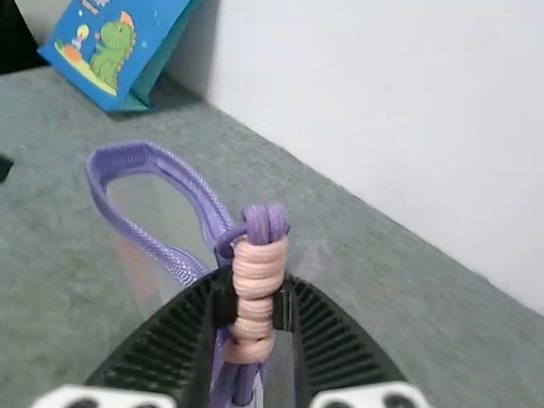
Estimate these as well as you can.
Input: Which one's further back, pixel (347, 162) or pixel (390, 76)?
Output: pixel (347, 162)
Input: Estimate depth: pixel (520, 53). Answer in inches.
Output: 14.4 inches
Input: Say the depth of pixel (524, 169). Answer in inches.
Output: 15.9 inches
